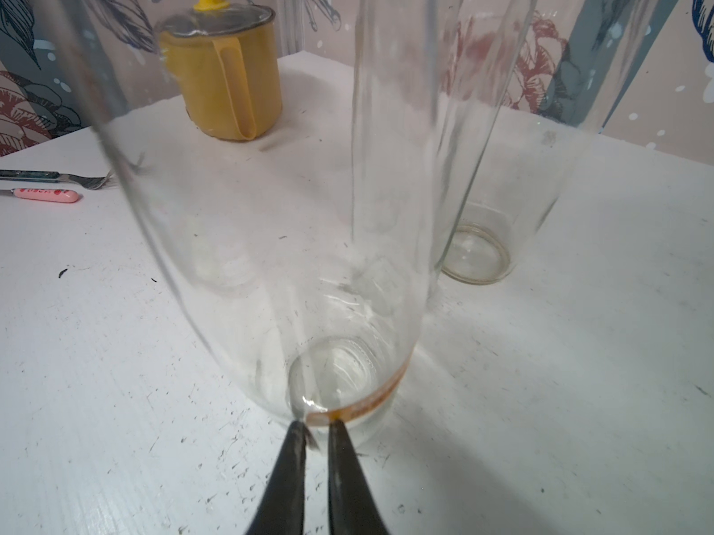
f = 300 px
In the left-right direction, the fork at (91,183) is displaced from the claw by 291 mm to the left.
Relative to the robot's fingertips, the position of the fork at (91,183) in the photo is higher.
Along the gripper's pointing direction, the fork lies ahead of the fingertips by 321 mm.
